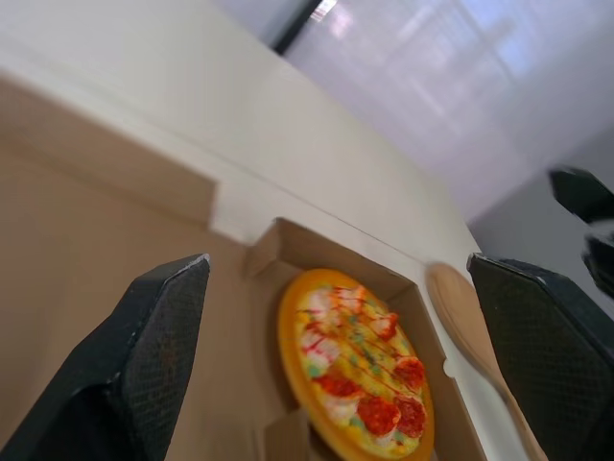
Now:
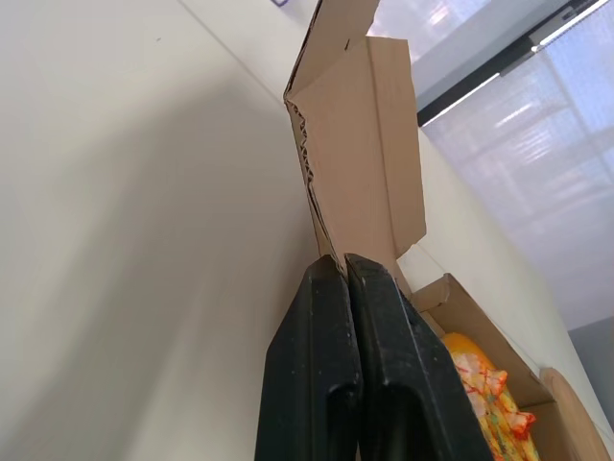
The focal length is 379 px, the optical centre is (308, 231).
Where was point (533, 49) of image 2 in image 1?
out of view
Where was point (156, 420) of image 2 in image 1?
out of view
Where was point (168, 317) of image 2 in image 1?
out of view
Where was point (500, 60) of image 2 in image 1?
out of view
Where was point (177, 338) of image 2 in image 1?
out of view
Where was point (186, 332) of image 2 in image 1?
out of view
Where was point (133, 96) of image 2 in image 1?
out of view
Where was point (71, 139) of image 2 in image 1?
out of view
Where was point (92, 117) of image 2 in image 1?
out of view
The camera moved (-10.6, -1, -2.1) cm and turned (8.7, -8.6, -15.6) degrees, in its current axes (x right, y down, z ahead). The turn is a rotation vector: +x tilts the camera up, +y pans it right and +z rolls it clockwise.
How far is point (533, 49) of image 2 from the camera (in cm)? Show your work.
Same point in image 1: out of view, so can't triangulate
Estimated depth ≈ 79.9 cm
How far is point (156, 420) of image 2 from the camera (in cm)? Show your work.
Same point in image 1: out of view, so can't triangulate
Estimated depth ≈ 12.6 cm
